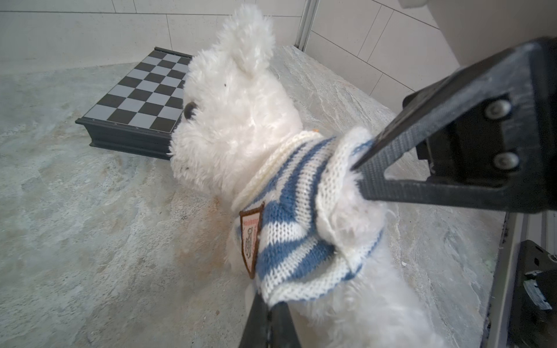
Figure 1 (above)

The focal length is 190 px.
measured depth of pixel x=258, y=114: 144mm
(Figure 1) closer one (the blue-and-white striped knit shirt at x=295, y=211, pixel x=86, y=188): the blue-and-white striped knit shirt at x=295, y=211
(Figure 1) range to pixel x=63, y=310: 171mm
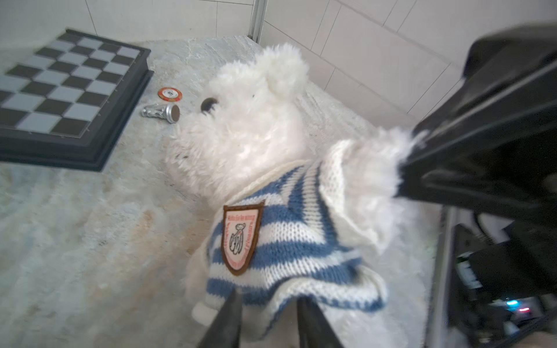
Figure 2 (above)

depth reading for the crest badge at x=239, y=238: 107mm
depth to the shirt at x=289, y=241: 85mm
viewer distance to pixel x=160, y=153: 279mm
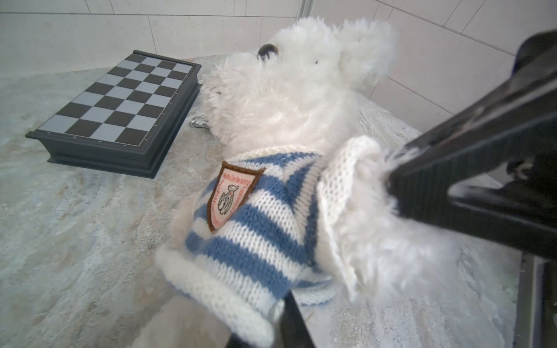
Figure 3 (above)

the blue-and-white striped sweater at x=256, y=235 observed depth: 68mm
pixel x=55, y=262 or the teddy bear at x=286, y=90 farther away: pixel x=55, y=262
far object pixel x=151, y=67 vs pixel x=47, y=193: pixel x=151, y=67
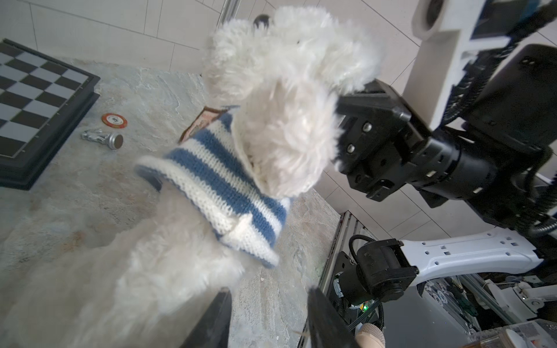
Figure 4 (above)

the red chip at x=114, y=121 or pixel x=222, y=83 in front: pixel x=222, y=83
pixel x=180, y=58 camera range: 657mm
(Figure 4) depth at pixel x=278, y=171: 71mm
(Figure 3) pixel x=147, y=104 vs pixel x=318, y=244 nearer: pixel x=318, y=244
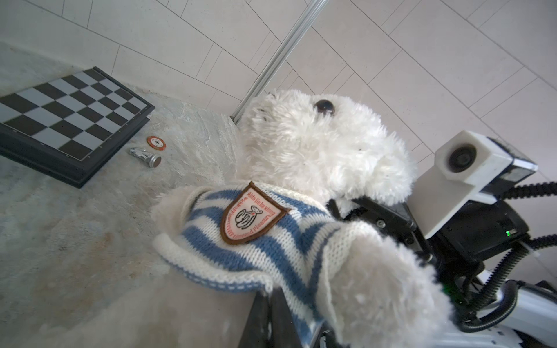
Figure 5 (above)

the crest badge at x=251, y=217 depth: 106mm
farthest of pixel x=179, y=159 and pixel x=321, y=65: pixel x=321, y=65
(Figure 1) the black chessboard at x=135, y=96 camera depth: 301mm
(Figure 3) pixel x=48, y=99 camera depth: 307mm
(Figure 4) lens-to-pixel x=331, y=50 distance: 132mm
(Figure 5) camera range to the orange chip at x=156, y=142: 454mm
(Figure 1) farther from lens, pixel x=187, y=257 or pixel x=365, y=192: pixel x=187, y=257
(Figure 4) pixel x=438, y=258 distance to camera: 326mm
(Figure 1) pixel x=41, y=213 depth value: 214mm
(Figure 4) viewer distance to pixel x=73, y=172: 291mm
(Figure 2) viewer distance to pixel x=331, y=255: 82mm
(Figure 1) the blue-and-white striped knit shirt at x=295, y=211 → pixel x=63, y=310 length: 230mm
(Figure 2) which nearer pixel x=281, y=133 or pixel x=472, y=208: pixel x=472, y=208
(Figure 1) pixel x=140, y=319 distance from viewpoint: 179mm
